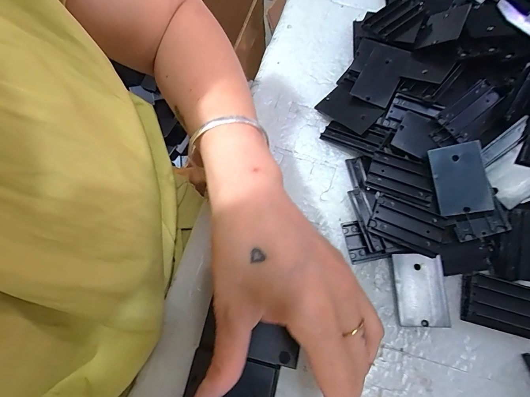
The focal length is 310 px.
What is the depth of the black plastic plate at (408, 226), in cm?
25.2
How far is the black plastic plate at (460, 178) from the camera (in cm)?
24.7
